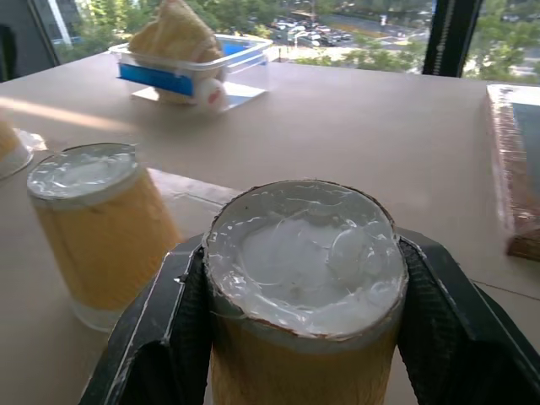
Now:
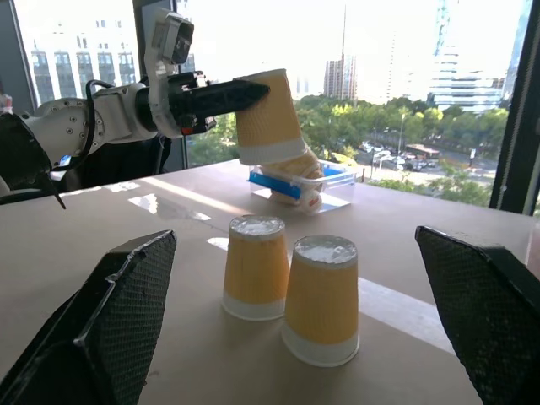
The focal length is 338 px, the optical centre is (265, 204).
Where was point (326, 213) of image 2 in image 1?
[236, 110]
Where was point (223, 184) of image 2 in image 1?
[90, 88]
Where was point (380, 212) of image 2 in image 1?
[305, 97]
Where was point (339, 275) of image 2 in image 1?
hidden
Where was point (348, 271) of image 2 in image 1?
hidden
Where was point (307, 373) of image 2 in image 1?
out of view
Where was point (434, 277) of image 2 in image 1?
on the gripper
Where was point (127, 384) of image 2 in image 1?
on the gripper
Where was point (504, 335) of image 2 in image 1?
on the gripper
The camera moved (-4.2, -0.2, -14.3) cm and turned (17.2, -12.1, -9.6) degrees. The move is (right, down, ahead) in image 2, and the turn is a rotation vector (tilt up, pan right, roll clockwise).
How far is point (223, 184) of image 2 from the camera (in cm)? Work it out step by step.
In image 1: (90, 88)
Lens distortion: small
Without the rotation = (90, 88) rotated by (-17.2, 12.1, 9.6) degrees = (191, 180)
Shift in x = 191 - 223 = -32 px
Pixels from centre = 191 - 265 = -74 px
Depth = (focal length * move right - pixels from centre * move ahead) / shift = (338 * (-4.2) - (-74) * (-14.3)) / (-32) = (-1419.6 - 1058.2) / (-32) = -2477.8 / (-32) = 77.4 cm
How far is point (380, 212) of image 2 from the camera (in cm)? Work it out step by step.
In image 1: (305, 97)
Lens distortion: small
Without the rotation = (305, 97) rotated by (-17.2, 12.1, 9.6) degrees = (386, 213)
Shift in x = 386 - 380 = 6 px, too small to triangulate
Depth ≈ 57.8 cm
